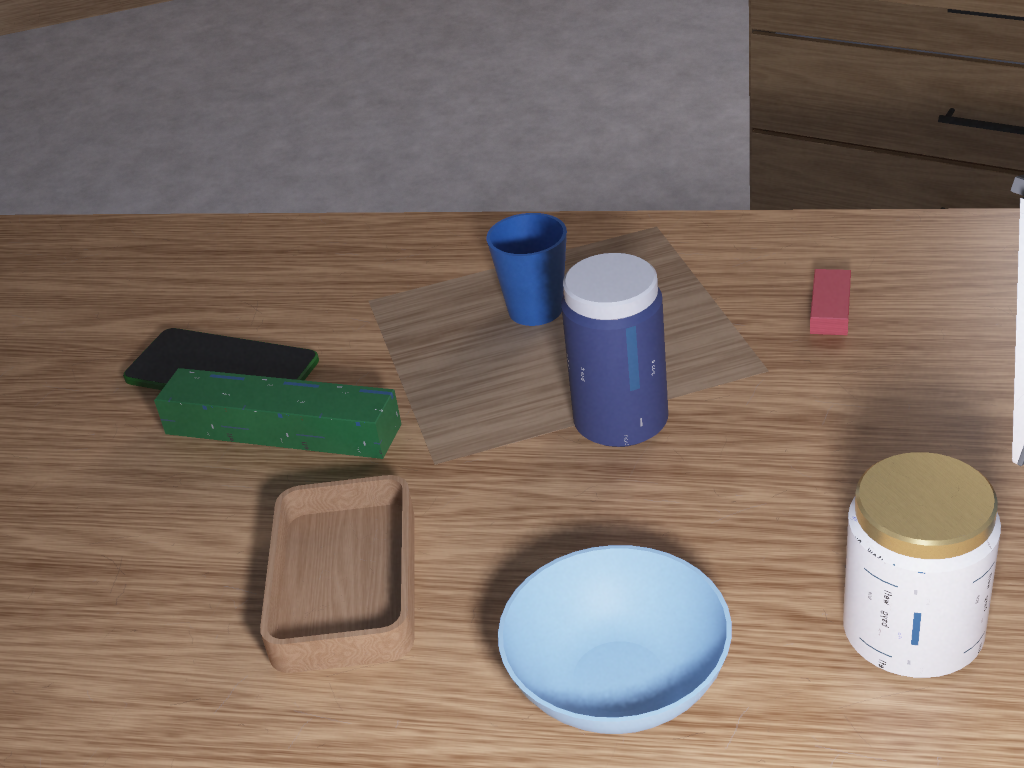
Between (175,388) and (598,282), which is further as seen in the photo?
(175,388)

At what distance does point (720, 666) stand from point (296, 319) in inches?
22.55

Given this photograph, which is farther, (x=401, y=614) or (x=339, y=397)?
(x=339, y=397)

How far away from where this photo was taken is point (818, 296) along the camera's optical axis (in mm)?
1160

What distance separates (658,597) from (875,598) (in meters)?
0.143

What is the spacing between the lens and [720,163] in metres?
2.853

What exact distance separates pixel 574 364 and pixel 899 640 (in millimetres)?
314

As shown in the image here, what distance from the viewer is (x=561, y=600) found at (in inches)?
35.89

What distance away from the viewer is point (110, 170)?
3121 millimetres

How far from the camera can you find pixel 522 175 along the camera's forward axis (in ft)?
9.522

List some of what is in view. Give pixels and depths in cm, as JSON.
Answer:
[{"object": "block", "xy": [830, 302], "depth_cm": 115.2}, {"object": "tray", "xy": [340, 575], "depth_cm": 98.3}]

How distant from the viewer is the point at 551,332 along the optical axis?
1.190 metres

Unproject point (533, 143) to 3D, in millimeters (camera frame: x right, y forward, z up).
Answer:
(46, 3006, 515)

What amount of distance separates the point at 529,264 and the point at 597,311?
179 millimetres

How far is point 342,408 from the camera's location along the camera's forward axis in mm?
1078

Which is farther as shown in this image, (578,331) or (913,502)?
(578,331)

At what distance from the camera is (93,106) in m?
3.396

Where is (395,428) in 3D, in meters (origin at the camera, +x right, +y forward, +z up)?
(-0.091, 1.101, -0.035)
